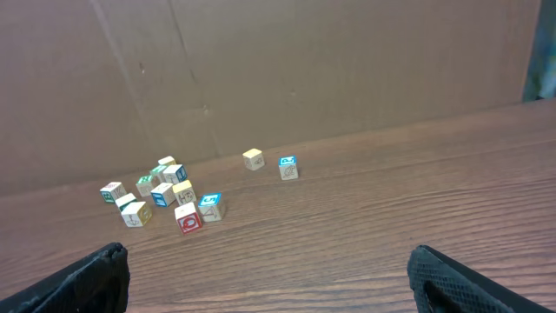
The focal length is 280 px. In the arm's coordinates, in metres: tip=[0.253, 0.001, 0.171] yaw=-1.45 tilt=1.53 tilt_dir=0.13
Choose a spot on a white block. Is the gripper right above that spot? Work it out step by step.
White block: pixel (288, 161)
Where the gripper would land: below the image
Error right in the image ≈ -0.012 m
Error up in the image ≈ 0.357 m
Image right, in the arm's axes = (cos(yaw), sin(yaw)) = (cos(-1.45), sin(-1.45)) = (0.121, -0.993)
Image up, in the arm's axes = (-sin(yaw), cos(yaw)) = (0.993, 0.121)
Move = error right × image right + error up × image up = -0.012 × (0.121, -0.993) + 0.357 × (0.993, 0.121) = (0.353, 0.055) m
Goal = tip + move = (0.253, 0.001) + (0.353, 0.055) = (0.606, 0.056) m
Distance to move = √(0.353² + 0.055²) = 0.357 m
Lined up (within 0.02 m)? 0.357 ≥ 0.02, so no
